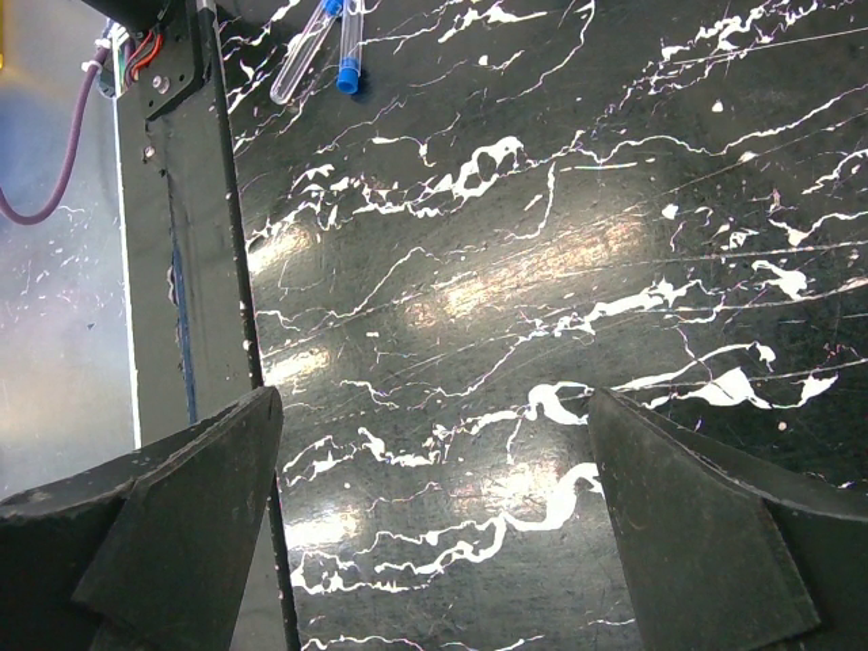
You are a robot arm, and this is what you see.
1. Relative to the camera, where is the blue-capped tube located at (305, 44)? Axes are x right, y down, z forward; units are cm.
-9.2, -19.7, 36.2
